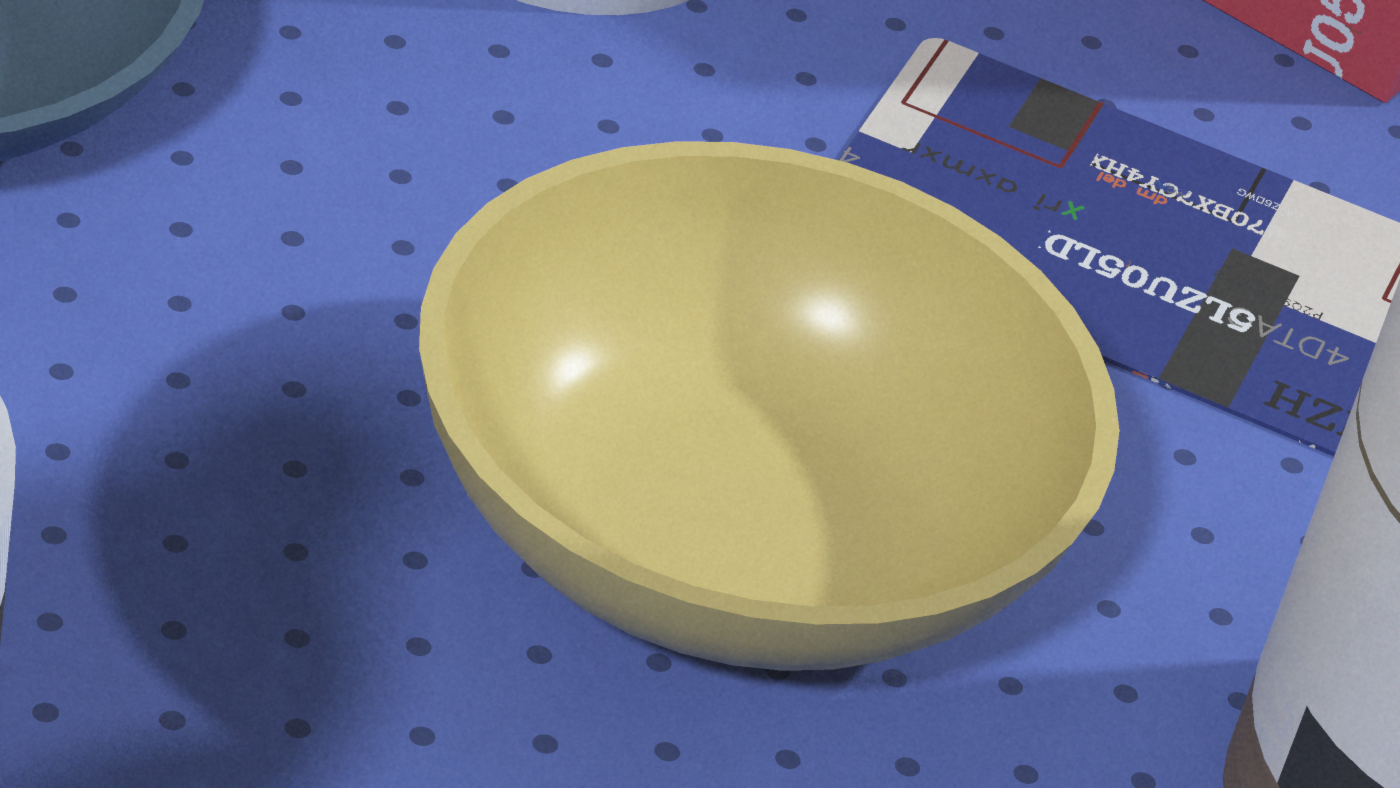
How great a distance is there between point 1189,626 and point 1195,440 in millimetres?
37

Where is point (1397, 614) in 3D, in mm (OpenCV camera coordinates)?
(80, 25, 506)

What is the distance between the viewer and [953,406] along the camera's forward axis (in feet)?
1.912

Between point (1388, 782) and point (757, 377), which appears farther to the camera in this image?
point (757, 377)

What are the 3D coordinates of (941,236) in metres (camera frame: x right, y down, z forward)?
(0.032, -0.021, 0.585)

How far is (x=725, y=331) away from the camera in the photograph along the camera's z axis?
1.937 ft

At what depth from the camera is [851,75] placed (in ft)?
2.131

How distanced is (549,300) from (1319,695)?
11.9 cm

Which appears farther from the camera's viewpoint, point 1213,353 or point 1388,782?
point 1213,353

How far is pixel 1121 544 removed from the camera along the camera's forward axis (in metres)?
0.584

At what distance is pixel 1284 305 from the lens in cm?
62.6

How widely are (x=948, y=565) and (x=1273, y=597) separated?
0.047m

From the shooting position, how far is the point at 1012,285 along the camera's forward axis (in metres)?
0.579

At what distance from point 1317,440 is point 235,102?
0.518ft

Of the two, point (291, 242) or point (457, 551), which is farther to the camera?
point (291, 242)

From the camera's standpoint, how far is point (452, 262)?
1.837 ft

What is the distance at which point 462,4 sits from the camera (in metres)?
0.646
